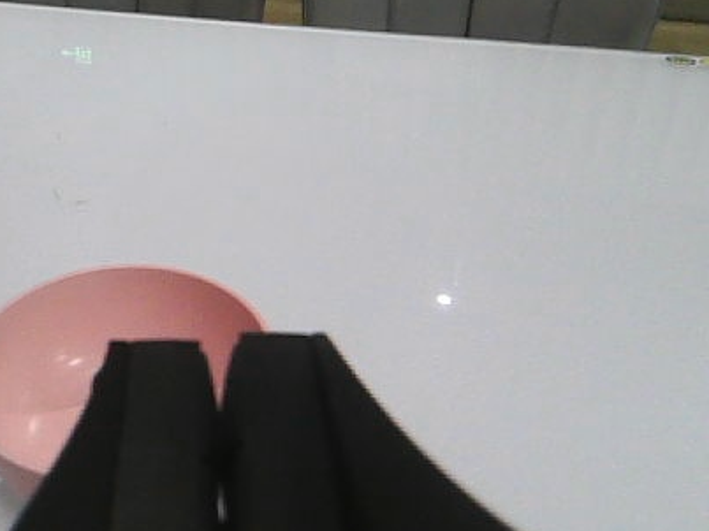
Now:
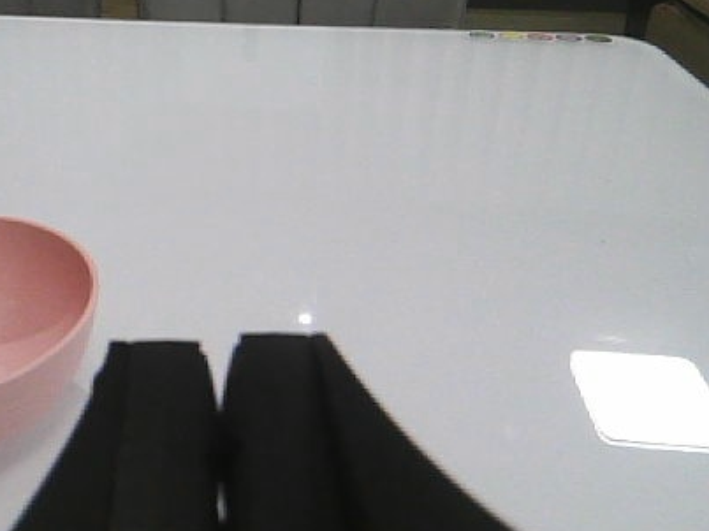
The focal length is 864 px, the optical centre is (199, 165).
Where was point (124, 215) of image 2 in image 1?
[290, 256]
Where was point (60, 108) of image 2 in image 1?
[228, 127]
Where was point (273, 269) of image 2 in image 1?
[442, 334]
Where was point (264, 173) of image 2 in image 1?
[434, 218]
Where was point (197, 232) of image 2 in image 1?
[364, 283]
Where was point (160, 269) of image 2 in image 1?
[326, 323]
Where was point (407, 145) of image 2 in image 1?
[590, 194]
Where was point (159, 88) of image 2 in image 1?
[326, 110]
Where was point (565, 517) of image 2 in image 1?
out of view
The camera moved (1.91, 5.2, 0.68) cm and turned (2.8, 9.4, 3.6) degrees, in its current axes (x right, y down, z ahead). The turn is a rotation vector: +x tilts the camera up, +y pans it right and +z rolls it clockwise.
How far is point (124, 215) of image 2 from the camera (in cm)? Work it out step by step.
In image 1: (290, 256)
Lens distortion: small
Without the rotation = (290, 256) rotated by (-2.8, -9.4, -3.6) degrees = (155, 297)
Shift in y = 297 - 215 = 82 px
Pixels from centre = 297 - 165 = 132 px
Depth = (focal length * move down - pixels from centre * move ahead) / shift = (864 * 5.2 - 132 * 0.68) / 82 = (4492.8 - 89.76) / 82 = 4403.04 / 82 = 53.7 cm
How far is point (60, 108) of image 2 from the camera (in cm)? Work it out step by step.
In image 1: (228, 127)
Lens distortion: small
Without the rotation = (228, 127) rotated by (-2.8, -9.4, -3.6) degrees = (85, 172)
Shift in y = 172 - 108 = 64 px
Pixels from centre = 172 - 165 = 7 px
Depth = (focal length * move down - pixels from centre * move ahead) / shift = (864 * 5.2 - 7 * 0.68) / 64 = (4492.8 - 4.76) / 64 = 4488.04 / 64 = 70.1 cm
